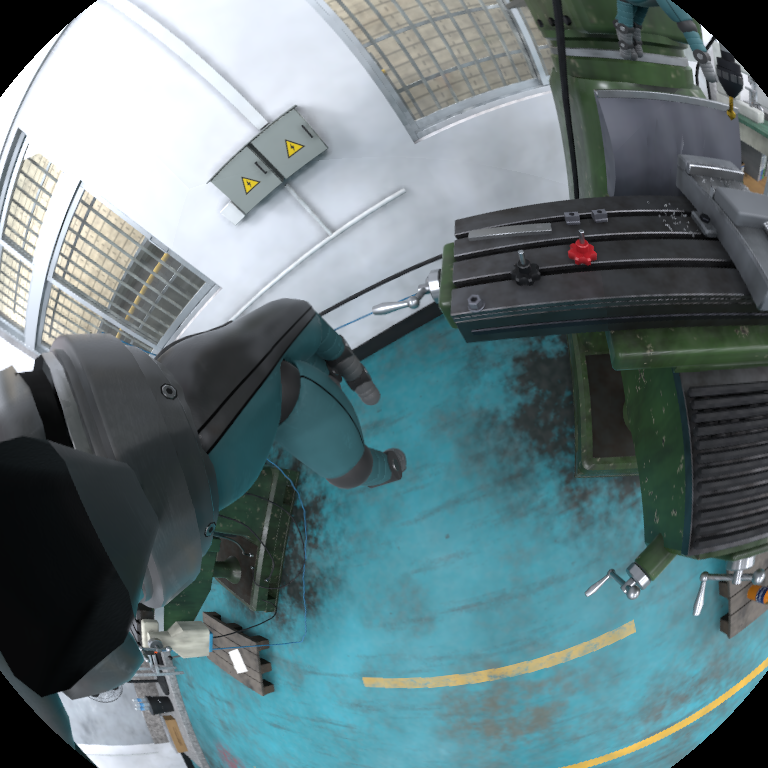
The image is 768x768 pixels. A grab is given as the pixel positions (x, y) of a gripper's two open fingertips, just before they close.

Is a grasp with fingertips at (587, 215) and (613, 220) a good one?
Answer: Yes

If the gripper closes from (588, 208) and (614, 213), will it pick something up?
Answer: No

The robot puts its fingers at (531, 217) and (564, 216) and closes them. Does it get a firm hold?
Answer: No

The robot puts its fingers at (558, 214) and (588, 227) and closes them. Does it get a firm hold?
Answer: Yes

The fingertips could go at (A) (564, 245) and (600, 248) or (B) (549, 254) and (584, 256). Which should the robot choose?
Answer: A

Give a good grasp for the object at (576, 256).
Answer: [[565, 245], [599, 249]]

